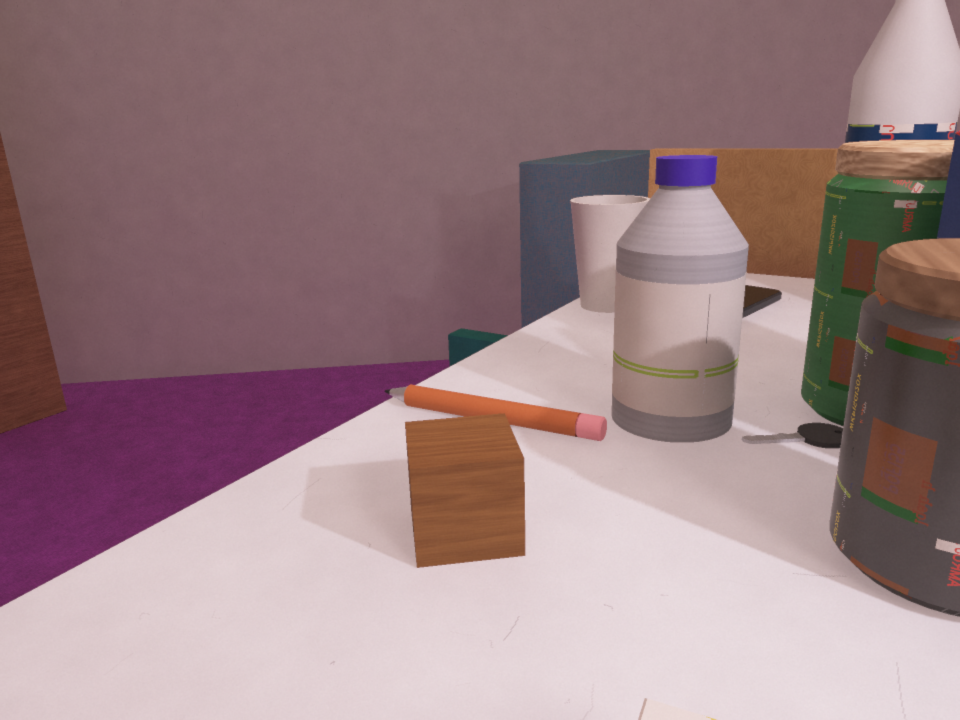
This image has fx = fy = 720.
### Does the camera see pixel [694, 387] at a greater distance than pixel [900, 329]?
Yep.

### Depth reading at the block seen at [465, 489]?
~0.277 meters.

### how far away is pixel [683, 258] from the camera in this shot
~0.351 meters.

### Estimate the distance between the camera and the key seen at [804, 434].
~0.380 meters.

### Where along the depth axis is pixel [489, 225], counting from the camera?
~2.985 meters.

